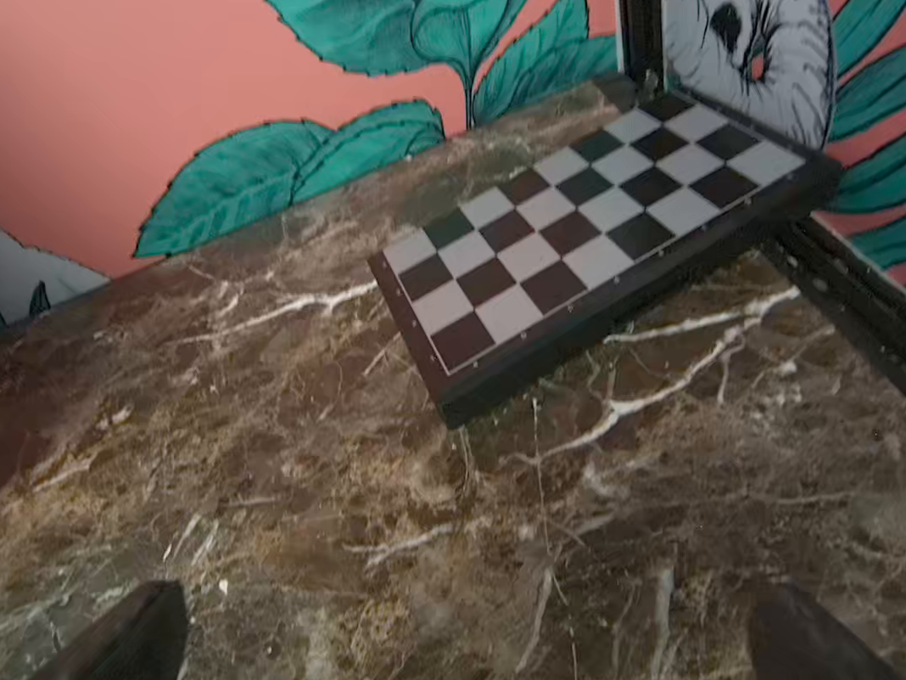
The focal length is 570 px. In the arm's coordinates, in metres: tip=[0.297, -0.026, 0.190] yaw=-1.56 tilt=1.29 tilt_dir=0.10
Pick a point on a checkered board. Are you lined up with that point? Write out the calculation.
Checkered board: pixel (592, 226)
Spot straight below the gripper: below the picture
Offset right in the picture ~ 0.038 m
Offset up in the picture ~ 0.261 m
Picture right, in the arm's axes = (cos(yaw), sin(yaw)) = (cos(-1.56), sin(-1.56)) = (0.011, -1.000)
Picture up, in the arm's axes = (-sin(yaw), cos(yaw)) = (1.000, 0.011)
Move = offset right * picture right + offset up * picture up = 0.038 * (0.011, -1.000) + 0.261 * (1.000, 0.011) = (0.261, -0.035) m
New position = tip + move = (0.297, -0.026) + (0.261, -0.035) = (0.558, -0.061) m
Length of the move = sqrt(0.261**2 + (-0.035)**2) = 0.263 m
Lined up (within 0.02 m)? 0.263 >= 0.02, so no
